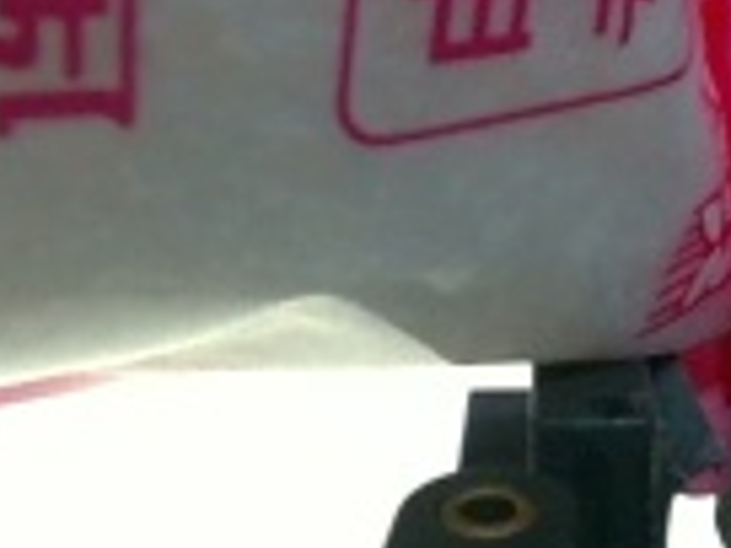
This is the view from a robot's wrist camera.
From this vantage point, how far off is the spot at pixel [626, 276]?
8.0 centimetres.
Distance of the bag at [120, 2] from the lens?
6.3 centimetres.
How much distance separates the camera from the spot at pixel [378, 72]?
6.8 centimetres.
Camera distance of the spot at pixel [728, 233]?
8.1 centimetres.
how far away is the spot at pixel [378, 72] from the bag at [120, 2]
1.4 centimetres.
In this picture, how far from the camera is the spot at pixel [298, 142]?
6.9 centimetres.
What's the depth to the spot at pixel [88, 174]?
6.8 centimetres.
Camera distance of the spot at pixel [502, 99]?
7.1 centimetres.
